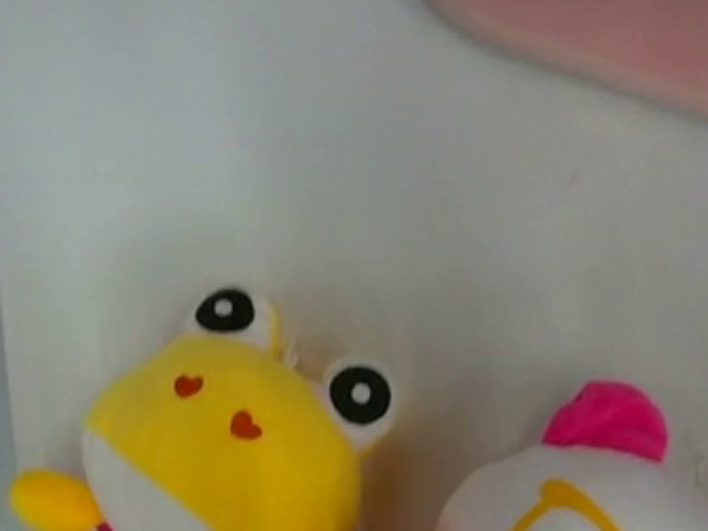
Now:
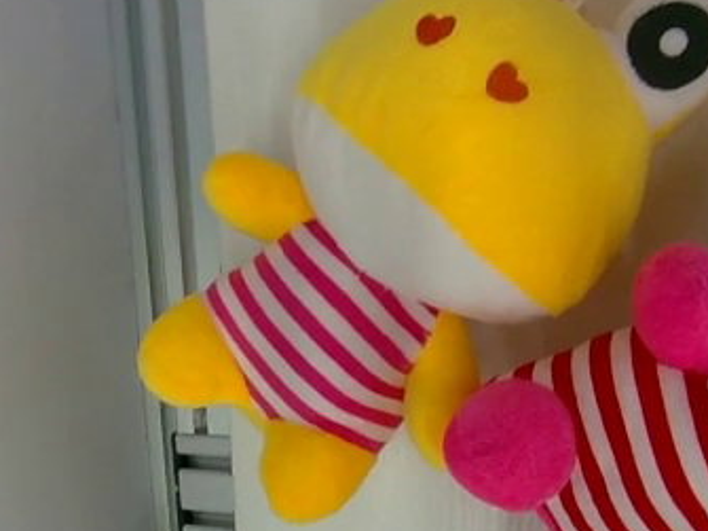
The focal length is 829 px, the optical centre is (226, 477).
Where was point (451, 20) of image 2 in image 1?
[199, 379]
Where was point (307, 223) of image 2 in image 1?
[99, 527]
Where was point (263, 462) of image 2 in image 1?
out of view
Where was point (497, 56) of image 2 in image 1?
[236, 406]
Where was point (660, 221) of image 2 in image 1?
[379, 512]
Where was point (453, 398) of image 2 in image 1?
out of view
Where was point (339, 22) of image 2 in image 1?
[117, 363]
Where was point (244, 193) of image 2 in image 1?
[44, 503]
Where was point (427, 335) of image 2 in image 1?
out of view
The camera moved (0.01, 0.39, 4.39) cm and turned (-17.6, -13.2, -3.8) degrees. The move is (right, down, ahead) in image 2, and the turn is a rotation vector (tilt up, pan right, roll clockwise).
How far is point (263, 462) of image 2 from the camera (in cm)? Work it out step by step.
Match in image 1: out of view, so can't triangulate
Depth by eye: about 29.9 cm
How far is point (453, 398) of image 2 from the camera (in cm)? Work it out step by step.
Match in image 1: out of view, so can't triangulate
Depth by eye: about 27.3 cm
